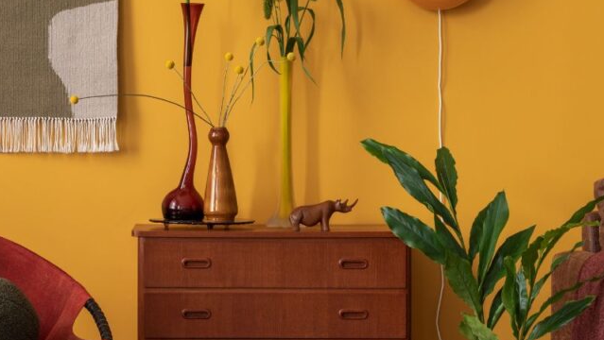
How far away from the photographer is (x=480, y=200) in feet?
12.2

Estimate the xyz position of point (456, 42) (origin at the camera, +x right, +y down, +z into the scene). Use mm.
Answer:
(509, -423, 3695)

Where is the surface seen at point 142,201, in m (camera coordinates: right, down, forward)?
(-0.53, 0.11, 3.63)

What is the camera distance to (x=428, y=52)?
12.1ft

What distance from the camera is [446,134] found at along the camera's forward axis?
12.1 ft

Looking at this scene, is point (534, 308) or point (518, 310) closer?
point (518, 310)

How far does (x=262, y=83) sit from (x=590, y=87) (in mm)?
1087

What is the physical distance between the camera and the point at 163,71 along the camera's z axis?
3629 mm

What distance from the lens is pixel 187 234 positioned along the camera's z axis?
3.23 m

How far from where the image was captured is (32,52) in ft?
11.6

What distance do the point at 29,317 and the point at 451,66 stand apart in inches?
68.5

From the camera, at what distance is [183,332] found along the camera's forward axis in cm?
323

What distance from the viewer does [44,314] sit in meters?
2.94

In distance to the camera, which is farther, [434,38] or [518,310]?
[434,38]

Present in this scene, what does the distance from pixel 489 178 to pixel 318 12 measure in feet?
2.61

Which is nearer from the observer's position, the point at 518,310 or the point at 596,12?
the point at 518,310

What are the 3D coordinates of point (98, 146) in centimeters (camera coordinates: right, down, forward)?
(-68, -8, 359)

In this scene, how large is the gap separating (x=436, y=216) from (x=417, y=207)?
787mm

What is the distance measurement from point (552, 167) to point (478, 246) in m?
0.94

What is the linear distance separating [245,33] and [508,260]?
1.28 meters

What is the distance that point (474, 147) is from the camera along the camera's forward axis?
3.71 m
